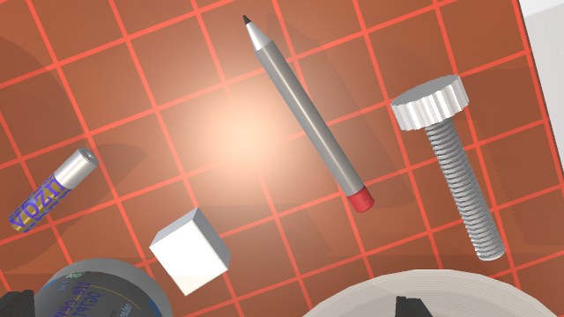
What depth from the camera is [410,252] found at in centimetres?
24.9

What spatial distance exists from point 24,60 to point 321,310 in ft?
0.533

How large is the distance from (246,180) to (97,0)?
96 mm

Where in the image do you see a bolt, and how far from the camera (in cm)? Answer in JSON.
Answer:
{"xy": [450, 154], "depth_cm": 22.0}

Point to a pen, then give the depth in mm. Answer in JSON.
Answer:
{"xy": [309, 118], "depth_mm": 225}

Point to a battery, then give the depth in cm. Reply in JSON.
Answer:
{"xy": [53, 190], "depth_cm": 22.7}

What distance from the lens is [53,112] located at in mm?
231

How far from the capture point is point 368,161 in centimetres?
23.9

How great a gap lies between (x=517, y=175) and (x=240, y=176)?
123mm

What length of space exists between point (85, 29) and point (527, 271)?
0.728 ft

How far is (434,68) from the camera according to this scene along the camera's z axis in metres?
0.232

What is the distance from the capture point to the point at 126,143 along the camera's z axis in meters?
0.235

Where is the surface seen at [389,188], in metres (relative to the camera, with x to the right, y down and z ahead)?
(0.047, 0.013, 0.242)

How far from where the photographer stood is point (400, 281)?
0.233m

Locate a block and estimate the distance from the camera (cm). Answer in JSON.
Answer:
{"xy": [191, 251], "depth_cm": 22.4}

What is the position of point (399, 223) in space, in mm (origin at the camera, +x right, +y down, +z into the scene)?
(53, 29, 246)

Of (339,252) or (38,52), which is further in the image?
(339,252)

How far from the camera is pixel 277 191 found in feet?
0.790

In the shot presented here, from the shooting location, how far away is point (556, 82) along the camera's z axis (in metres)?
0.943
